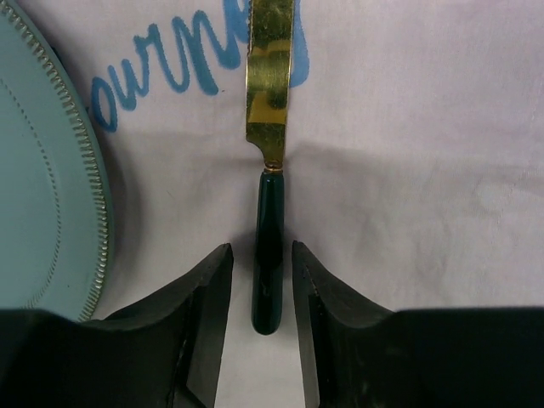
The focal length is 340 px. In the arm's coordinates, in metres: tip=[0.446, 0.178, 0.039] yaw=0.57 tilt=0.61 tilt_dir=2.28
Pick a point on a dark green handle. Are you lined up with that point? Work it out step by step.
Dark green handle: at (267, 269)
Where the gripper would land if lowered vertically: (261, 249)
Gap right in the image ~ 0.003 m
Gap up in the image ~ -0.009 m
Image right, in the arm's axes = (cos(yaw), sin(yaw)) = (cos(0.57), sin(0.57)) = (0.842, 0.540)
Image up, in the arm's axes = (-sin(yaw), cos(yaw)) = (-0.540, 0.842)
Move = gap right * image right + gap up * image up = 0.003 * (0.842, 0.540) + (-0.009) * (-0.540, 0.842) = (0.007, -0.006) m
New position = tip + move = (0.446, 0.178) + (0.007, -0.006) = (0.453, 0.172) m
Distance to move = sqrt(0.007**2 + (-0.006)**2) = 0.009 m
Lined up (within 0.02 m)? 0.009 < 0.02, so yes
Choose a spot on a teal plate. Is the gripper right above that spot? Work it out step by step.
Teal plate: at (55, 203)
Where the gripper would land if lowered vertically: (261, 249)
Gap right in the image ~ -0.089 m
Gap up in the image ~ 0.023 m
Image right, in the arm's axes = (cos(yaw), sin(yaw)) = (cos(0.57), sin(0.57)) = (0.842, 0.540)
Image up, in the arm's axes = (-sin(yaw), cos(yaw)) = (-0.540, 0.842)
Move = gap right * image right + gap up * image up = -0.089 * (0.842, 0.540) + 0.023 * (-0.540, 0.842) = (-0.087, -0.029) m
New position = tip + move = (0.446, 0.178) + (-0.087, -0.029) = (0.359, 0.149) m
Distance to move = sqrt((-0.087)**2 + (-0.029)**2) = 0.092 m
Lined up (within 0.02 m)? 0.092 >= 0.02, so no
